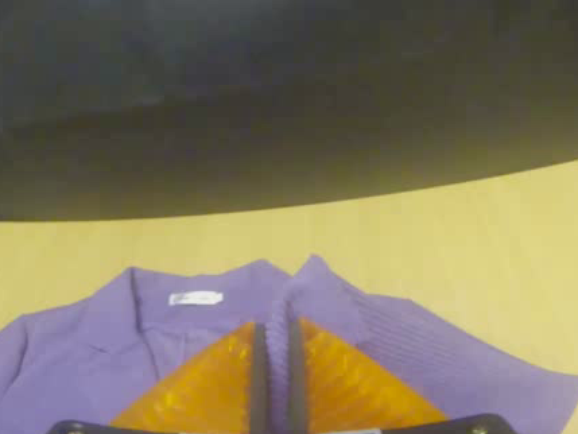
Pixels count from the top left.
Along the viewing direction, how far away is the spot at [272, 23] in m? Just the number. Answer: 0.361
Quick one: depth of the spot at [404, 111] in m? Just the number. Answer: 0.418
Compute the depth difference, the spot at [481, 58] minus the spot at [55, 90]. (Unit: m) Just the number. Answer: -0.074
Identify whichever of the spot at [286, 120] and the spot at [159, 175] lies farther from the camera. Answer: spot at [159, 175]
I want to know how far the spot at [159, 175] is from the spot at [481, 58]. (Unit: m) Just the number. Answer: 0.394
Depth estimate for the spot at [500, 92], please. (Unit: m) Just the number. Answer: 0.393
